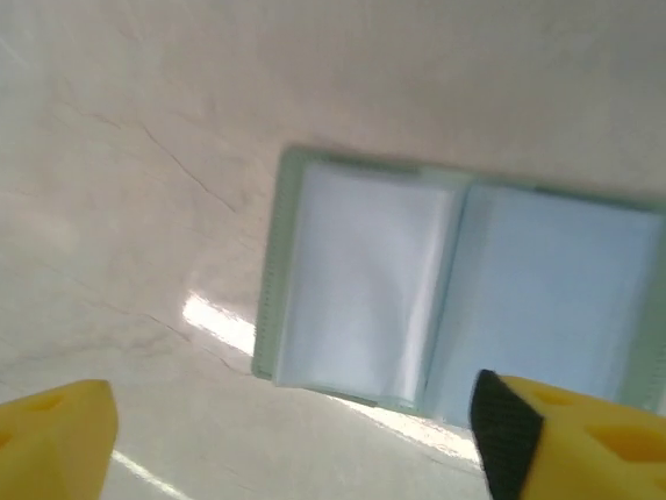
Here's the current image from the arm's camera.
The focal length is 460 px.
The card holder at (445, 286), left or right of the fingertips, and how much?
=> 6.3 cm to the right.
Determine the axial distance between the fingertips and the card holder at (445, 286).
=> About 9.2 cm.
